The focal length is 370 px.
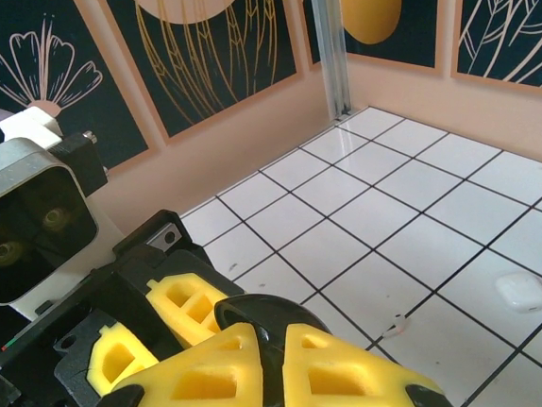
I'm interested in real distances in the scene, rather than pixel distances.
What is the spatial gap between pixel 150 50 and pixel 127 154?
7.15 inches

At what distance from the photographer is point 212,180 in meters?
0.781

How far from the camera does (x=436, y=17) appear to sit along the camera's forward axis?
601mm

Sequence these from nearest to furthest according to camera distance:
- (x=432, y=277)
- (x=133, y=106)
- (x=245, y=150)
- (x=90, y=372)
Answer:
(x=90, y=372)
(x=432, y=277)
(x=133, y=106)
(x=245, y=150)

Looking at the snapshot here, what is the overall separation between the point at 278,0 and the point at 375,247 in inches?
19.76

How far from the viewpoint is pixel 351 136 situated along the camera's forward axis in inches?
29.87

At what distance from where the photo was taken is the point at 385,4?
666 mm

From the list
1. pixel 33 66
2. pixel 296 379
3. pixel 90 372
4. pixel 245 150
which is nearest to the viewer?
pixel 296 379

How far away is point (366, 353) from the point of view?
7.4 centimetres

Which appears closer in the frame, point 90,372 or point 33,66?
point 90,372

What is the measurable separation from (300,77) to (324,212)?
353mm

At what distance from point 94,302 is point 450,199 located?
0.535 meters

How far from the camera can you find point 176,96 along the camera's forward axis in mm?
674

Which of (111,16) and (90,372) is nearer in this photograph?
(90,372)

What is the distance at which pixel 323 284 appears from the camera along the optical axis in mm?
497

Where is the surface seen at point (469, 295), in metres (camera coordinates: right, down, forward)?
(0.233, 0.107, 0.436)

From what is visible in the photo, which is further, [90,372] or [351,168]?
[351,168]

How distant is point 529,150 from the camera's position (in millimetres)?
589

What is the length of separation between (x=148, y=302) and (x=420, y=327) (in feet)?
1.198

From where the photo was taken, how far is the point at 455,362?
38.3 cm

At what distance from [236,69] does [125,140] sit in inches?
9.82

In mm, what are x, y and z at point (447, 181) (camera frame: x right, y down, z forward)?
(278, -34, 591)

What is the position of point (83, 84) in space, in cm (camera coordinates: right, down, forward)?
(-29.5, -18.7, 58.1)
